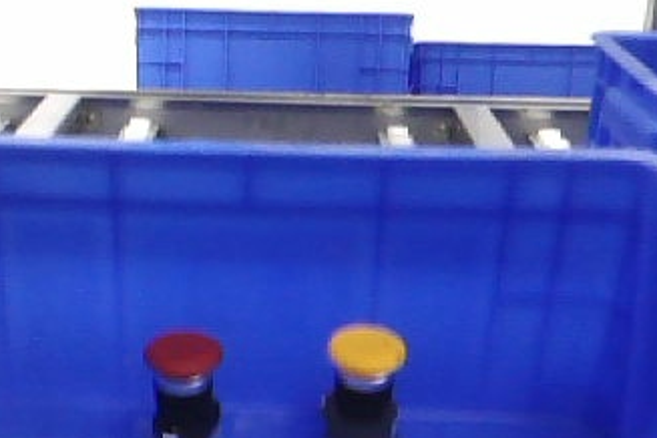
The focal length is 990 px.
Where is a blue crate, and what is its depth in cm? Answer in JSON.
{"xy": [191, 49], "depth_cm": 156.8}
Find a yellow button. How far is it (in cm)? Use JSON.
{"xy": [364, 350], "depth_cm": 48.5}
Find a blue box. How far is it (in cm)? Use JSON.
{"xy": [445, 69], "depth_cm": 192.2}
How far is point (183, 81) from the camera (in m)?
1.575
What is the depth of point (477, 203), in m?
0.513
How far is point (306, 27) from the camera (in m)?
1.562
